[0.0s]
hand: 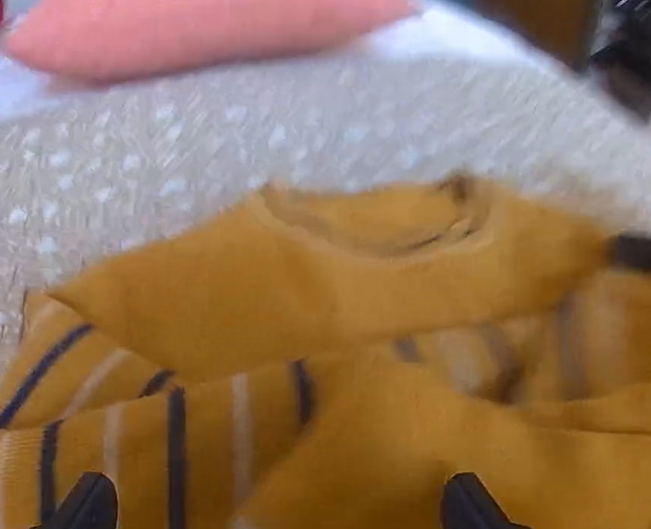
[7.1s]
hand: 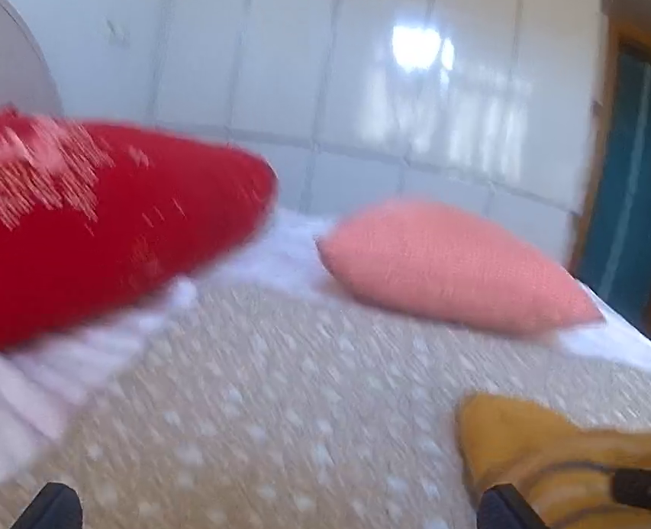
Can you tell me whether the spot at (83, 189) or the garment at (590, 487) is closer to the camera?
the garment at (590, 487)
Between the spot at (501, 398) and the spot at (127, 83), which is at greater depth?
the spot at (127, 83)
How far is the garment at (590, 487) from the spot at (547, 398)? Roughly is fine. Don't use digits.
twenty-seven centimetres
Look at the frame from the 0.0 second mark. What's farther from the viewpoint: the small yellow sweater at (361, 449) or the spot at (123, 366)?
the spot at (123, 366)
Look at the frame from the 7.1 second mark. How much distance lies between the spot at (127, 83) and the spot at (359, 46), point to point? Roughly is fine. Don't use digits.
one hundred six centimetres
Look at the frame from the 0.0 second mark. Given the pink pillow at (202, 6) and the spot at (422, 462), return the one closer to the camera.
the spot at (422, 462)
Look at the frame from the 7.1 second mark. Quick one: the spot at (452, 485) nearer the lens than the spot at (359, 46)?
yep
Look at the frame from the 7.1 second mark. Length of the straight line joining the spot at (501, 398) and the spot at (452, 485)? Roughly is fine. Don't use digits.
eleven centimetres
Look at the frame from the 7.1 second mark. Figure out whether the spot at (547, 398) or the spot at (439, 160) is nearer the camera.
the spot at (547, 398)
